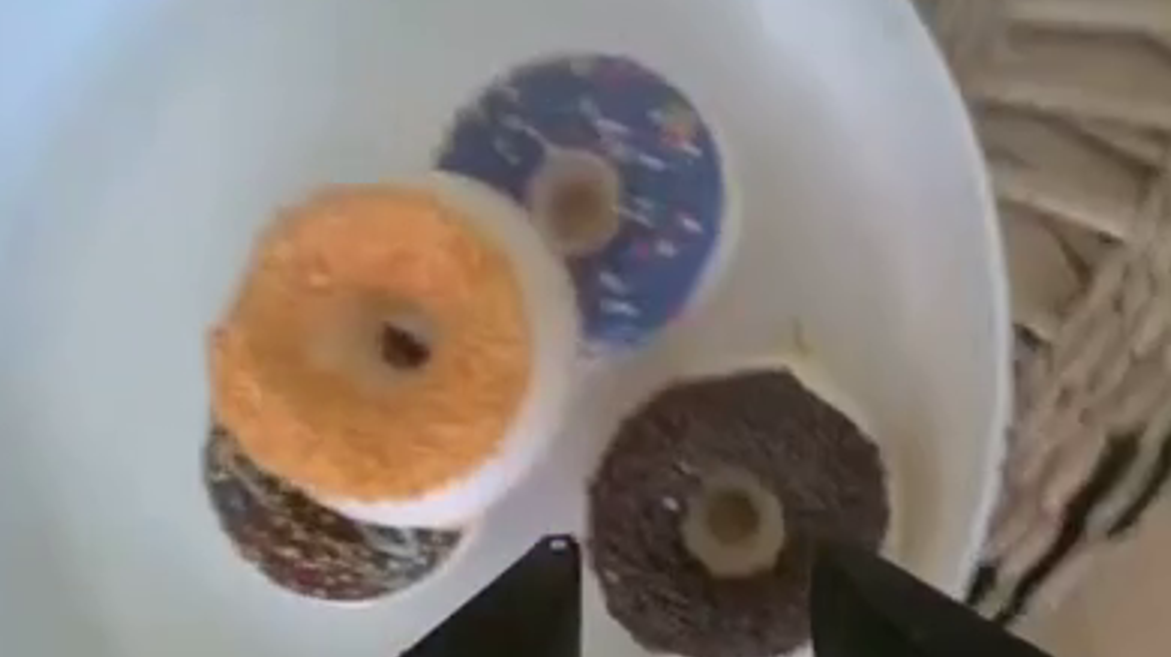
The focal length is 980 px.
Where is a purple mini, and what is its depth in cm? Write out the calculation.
Pixel: (580, 181)
Edge pixels: (513, 70), (695, 292)
Size in the image = √((695 - 513)² + (292 - 70)²) = 287 px
Physical size ≈ 4.5 cm
Distance from the camera = focal length × physical size / size in the image = 980 × 4.5 / 287 = 15.4 cm
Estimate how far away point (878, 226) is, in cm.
14.7
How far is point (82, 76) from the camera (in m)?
0.18
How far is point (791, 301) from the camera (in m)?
0.15
